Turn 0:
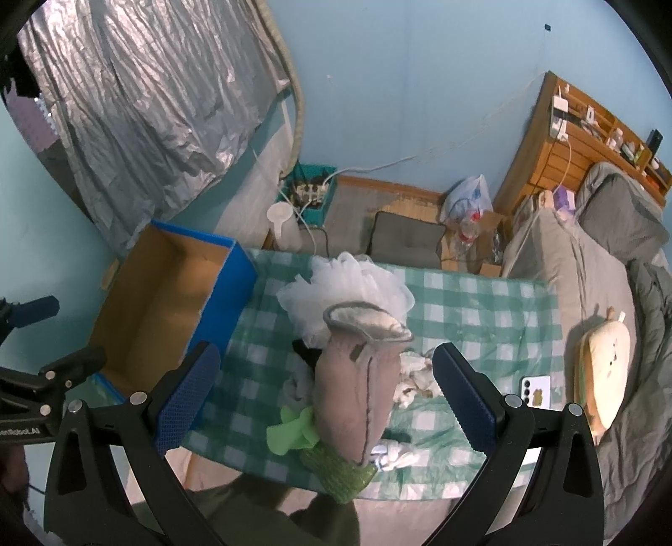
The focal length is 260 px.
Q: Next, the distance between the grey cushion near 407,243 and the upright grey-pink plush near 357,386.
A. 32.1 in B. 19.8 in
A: A
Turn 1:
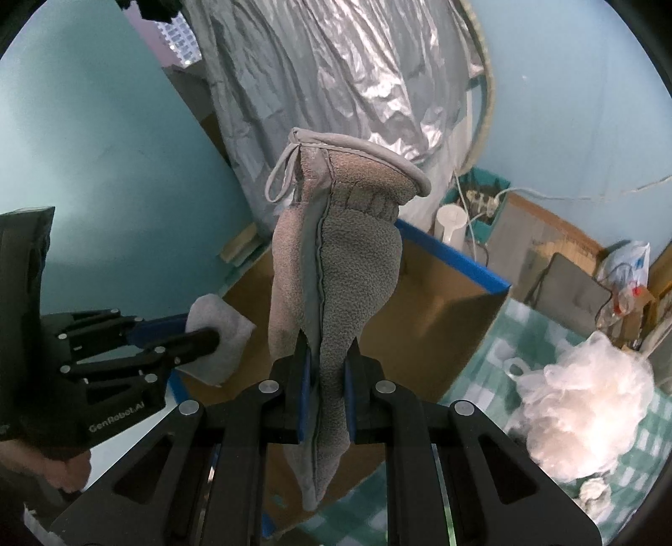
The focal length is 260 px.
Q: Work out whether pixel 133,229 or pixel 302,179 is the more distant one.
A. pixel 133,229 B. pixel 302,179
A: A
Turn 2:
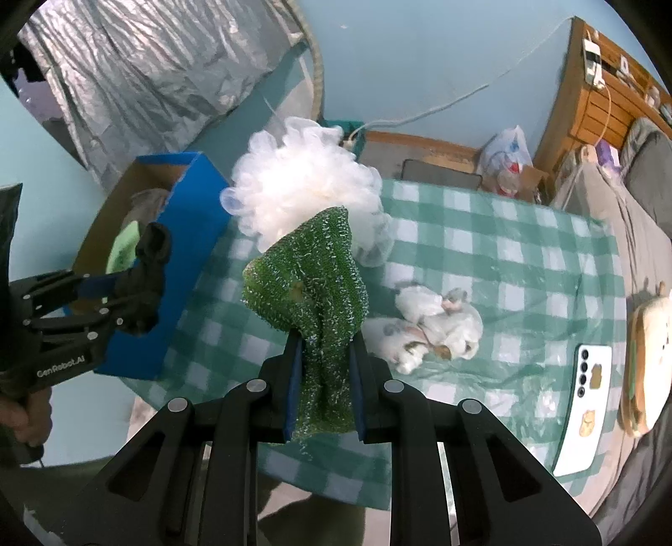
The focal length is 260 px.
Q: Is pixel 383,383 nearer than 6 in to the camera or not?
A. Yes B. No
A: A
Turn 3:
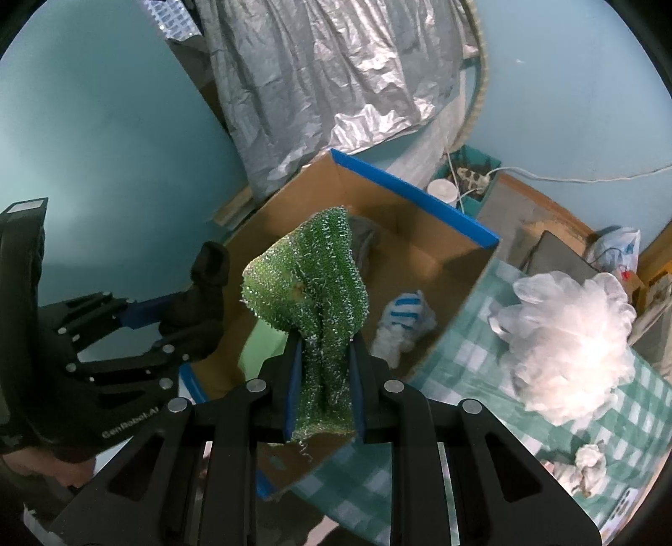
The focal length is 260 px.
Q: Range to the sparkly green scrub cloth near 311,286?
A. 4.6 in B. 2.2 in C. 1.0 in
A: A
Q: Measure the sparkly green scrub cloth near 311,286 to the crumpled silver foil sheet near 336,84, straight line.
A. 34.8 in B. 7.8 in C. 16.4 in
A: C
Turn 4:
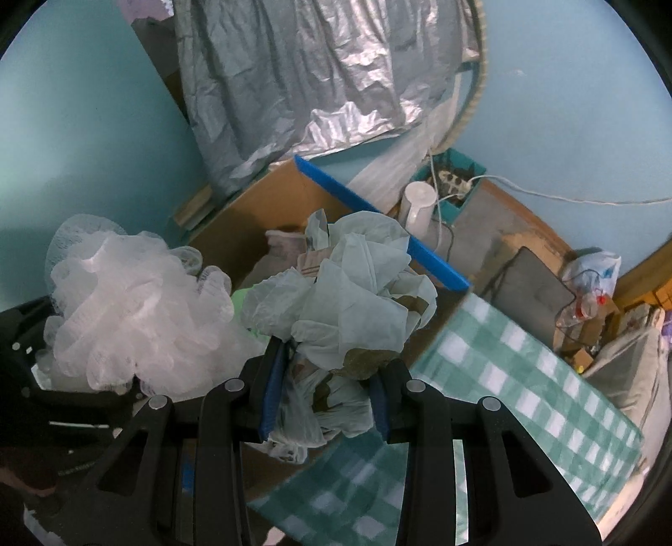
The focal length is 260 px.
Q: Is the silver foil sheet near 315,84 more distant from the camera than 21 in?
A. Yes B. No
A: B
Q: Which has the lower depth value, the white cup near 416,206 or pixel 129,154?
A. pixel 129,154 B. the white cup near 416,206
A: A
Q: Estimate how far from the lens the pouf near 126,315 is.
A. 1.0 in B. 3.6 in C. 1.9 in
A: B
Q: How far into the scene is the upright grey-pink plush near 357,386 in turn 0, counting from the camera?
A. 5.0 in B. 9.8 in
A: B
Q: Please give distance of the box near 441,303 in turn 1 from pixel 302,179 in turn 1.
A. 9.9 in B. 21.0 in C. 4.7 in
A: A
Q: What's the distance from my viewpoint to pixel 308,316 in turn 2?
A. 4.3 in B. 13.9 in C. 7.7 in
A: A
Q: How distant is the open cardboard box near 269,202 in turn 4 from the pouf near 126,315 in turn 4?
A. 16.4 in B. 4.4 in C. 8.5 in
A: C
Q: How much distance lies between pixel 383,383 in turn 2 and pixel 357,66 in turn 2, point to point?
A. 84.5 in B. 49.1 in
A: B
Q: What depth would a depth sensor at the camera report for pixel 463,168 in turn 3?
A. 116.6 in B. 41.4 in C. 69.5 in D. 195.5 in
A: B
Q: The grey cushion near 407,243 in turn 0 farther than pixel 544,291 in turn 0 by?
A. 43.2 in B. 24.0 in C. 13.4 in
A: B
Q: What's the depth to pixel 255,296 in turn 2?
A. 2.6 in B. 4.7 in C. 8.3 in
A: B
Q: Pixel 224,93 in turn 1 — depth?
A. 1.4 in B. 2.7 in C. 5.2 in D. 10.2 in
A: D
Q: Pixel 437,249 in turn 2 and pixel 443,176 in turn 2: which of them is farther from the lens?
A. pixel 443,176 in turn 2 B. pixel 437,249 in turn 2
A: A
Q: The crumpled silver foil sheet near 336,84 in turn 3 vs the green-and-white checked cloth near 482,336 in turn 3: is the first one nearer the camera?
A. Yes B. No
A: B
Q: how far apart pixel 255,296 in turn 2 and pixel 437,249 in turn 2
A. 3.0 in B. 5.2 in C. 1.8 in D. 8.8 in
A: D
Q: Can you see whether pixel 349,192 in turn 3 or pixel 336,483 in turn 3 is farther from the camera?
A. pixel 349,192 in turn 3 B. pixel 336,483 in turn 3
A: A
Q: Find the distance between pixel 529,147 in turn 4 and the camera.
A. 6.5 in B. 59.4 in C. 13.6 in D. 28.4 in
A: D
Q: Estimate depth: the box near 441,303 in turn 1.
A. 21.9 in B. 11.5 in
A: B
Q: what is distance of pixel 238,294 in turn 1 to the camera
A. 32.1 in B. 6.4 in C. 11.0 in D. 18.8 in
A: C
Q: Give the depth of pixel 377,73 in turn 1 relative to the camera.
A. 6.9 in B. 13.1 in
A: B
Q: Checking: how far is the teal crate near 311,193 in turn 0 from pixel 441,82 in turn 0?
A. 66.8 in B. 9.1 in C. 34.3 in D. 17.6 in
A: C
